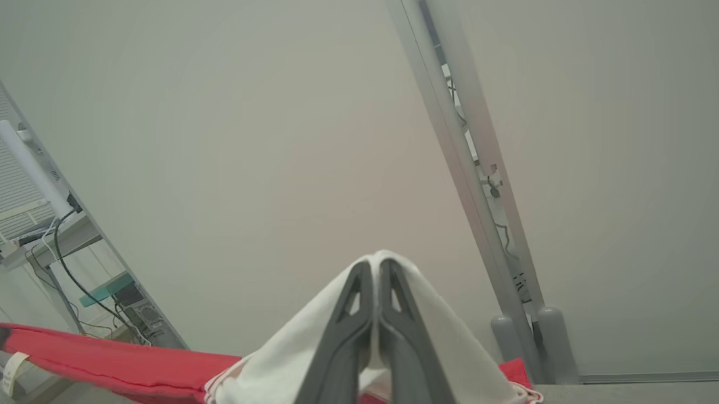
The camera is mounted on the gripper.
**Estimate how far from the lens point <136, 230> is. Tell me briefly.**
Depth: 87.3 cm.

**Estimate how far from the lens point <128, 110> is. Tell me briefly.**
Depth: 72.0 cm.

**Estimate how far from the lens point <203, 161> is. Tell me briefly.**
Depth: 69.6 cm.

